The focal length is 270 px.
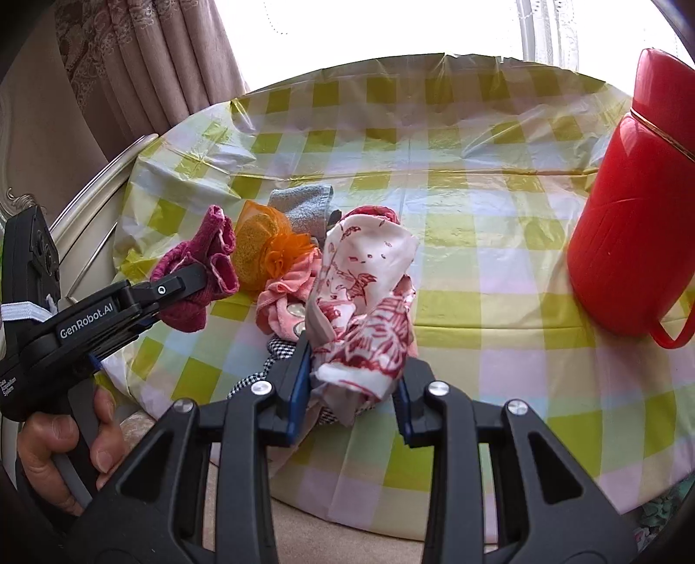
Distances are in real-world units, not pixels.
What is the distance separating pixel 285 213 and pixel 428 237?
0.536ft

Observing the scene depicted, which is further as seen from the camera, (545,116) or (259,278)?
(545,116)

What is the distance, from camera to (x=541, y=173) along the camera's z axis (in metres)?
0.304

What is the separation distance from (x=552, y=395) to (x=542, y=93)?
48.5 cm

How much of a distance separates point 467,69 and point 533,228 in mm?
335

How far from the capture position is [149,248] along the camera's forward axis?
344mm

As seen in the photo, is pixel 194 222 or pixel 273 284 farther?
pixel 194 222

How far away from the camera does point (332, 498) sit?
0.135 metres

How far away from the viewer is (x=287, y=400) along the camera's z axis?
0.074m

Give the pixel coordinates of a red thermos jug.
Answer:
(629,208)

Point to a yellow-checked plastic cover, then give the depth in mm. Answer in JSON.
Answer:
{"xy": [477, 243], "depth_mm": 258}

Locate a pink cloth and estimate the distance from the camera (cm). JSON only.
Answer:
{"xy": [282, 299], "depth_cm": 20.3}

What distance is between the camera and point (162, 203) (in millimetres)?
364

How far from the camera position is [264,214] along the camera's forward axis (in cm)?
27.5

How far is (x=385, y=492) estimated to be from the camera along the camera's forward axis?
0.132 metres

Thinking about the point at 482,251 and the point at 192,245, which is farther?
the point at 482,251

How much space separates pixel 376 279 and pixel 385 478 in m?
0.142

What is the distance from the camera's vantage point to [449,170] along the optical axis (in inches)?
14.16

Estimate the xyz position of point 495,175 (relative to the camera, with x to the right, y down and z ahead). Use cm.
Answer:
(20.6, -13.4, 32.7)

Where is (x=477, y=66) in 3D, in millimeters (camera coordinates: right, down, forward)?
(230, -372, 341)
